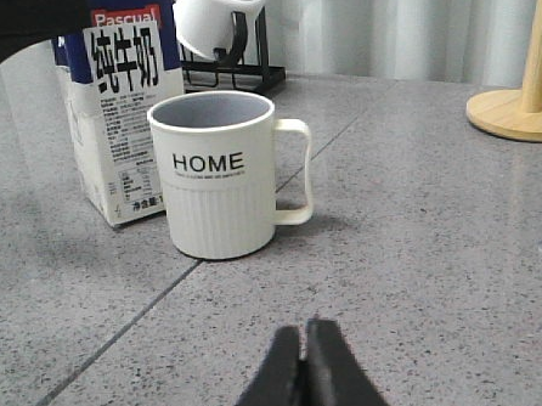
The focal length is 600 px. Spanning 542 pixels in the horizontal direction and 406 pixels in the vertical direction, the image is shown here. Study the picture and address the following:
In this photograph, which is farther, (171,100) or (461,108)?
(461,108)

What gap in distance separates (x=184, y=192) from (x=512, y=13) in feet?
1.703

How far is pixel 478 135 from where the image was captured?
58.8 centimetres

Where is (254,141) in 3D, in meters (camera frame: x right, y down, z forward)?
(-0.010, -0.038, 0.376)

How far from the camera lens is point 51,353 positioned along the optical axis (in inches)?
13.28

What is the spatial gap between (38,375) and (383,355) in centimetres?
18.2

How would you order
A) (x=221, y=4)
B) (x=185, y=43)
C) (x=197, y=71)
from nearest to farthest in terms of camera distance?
(x=221, y=4) → (x=185, y=43) → (x=197, y=71)

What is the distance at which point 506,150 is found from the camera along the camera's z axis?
0.553 meters

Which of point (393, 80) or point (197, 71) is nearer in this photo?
point (393, 80)

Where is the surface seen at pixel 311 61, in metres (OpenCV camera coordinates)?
(0.057, -0.197, 0.834)

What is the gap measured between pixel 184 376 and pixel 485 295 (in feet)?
0.600

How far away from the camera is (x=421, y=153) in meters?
0.556

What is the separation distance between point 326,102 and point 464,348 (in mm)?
439

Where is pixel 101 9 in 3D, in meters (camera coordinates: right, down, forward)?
(-0.108, -0.124, 0.392)

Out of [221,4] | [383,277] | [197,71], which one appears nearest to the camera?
[383,277]

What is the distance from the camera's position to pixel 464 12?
755mm

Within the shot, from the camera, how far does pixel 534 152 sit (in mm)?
544

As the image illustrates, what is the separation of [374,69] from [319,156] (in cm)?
31.4

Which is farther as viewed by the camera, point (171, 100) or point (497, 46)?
point (497, 46)

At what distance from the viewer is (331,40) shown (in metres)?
0.805

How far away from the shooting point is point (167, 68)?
0.428 m

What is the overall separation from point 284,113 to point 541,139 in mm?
272

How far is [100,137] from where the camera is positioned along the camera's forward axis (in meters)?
0.426
